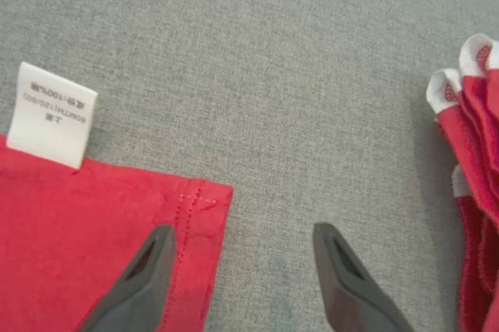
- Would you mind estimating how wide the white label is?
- 3 cm, roughly.
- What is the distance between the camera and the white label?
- About 12 cm.
